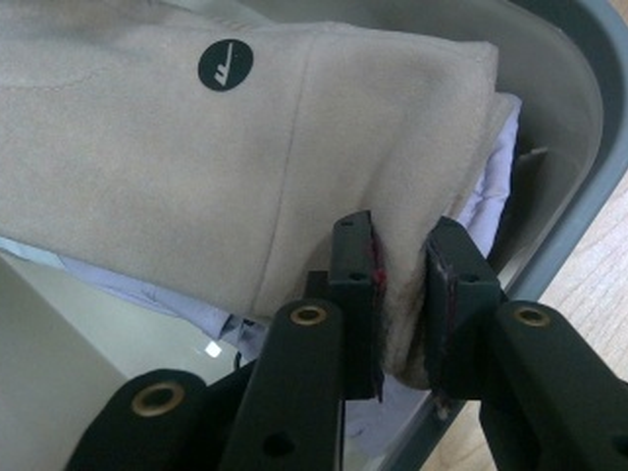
<question>Depth of the point at column 248, row 234 from the viewer?</question>
<answer>~9.7 cm</answer>
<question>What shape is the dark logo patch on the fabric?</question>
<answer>Round</answer>
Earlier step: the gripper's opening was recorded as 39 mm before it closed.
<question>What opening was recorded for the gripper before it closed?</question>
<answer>The recorded opening was 39 mm.</answer>
<question>What's the z-distance of the spot at column 183, row 159 from the camera?</question>
<answer>~9.9 cm</answer>
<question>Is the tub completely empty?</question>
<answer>No, it isn't</answer>
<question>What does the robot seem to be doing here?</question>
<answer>It seems to be gripping a piece of folded clothing to put it into or take it out of a tub.</answer>
